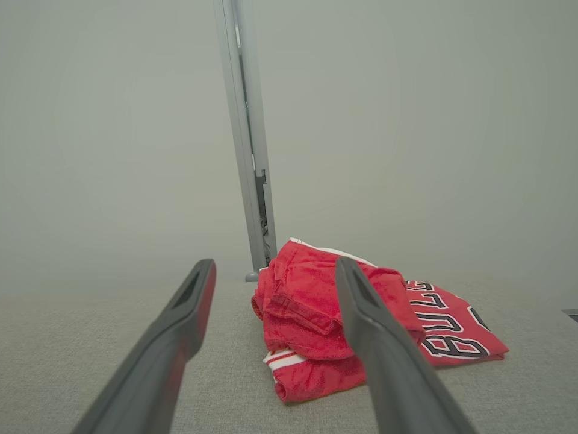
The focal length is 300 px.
Query: Hey, which is nearer the camera, the desk at x=37, y=349 or the post at x=247, y=151?
Result: The desk, by the look of it.
Query: Hey, which is nearer the camera, the spot at x=233, y=231 or the garment at x=307, y=307?
Result: The garment at x=307, y=307, by the look of it.
Query: Hey, which is nearer the camera, the spot at x=213, y=37 or the spot at x=5, y=219?
Result: The spot at x=213, y=37, by the look of it.
Query: Hey, which is nearer the camera, the spot at x=426, y=308 or the spot at x=70, y=252?
Result: The spot at x=426, y=308, by the look of it.
